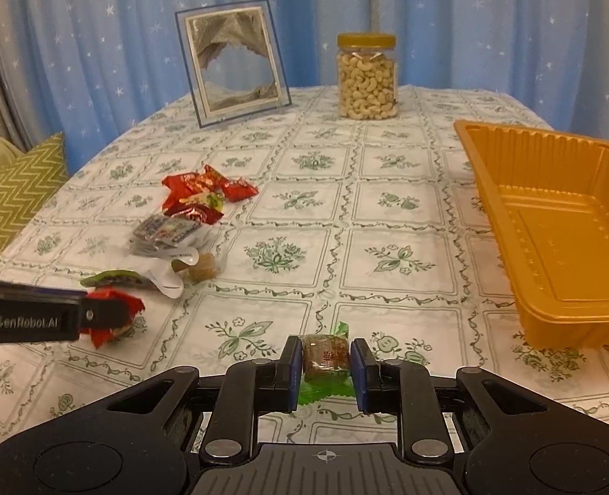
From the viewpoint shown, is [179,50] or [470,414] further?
[179,50]

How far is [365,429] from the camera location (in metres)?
0.163

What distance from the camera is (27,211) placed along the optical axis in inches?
31.33

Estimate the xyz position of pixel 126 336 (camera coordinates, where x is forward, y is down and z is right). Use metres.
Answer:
(0.232, 0.064, -0.133)

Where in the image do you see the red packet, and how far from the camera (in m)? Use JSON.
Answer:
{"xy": [132, 303], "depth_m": 0.209}

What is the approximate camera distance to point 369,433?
162 mm

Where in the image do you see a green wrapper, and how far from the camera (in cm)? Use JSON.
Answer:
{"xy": [325, 353], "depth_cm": 12.8}

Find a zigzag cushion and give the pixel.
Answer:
(16, 191)

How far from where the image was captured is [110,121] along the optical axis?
100.9 cm

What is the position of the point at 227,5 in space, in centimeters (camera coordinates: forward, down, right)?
(50.8, -42.7, -14.1)

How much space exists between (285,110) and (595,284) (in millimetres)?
553

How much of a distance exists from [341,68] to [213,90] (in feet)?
0.707

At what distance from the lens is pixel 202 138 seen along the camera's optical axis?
0.535 metres

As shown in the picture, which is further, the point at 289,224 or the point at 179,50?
the point at 179,50

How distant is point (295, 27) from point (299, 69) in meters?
0.116

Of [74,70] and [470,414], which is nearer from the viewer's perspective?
[470,414]

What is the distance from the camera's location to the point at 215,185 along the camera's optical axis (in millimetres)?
381

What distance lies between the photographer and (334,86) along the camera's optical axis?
0.750 metres

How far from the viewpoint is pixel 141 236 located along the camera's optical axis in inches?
11.69

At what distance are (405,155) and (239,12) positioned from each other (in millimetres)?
404
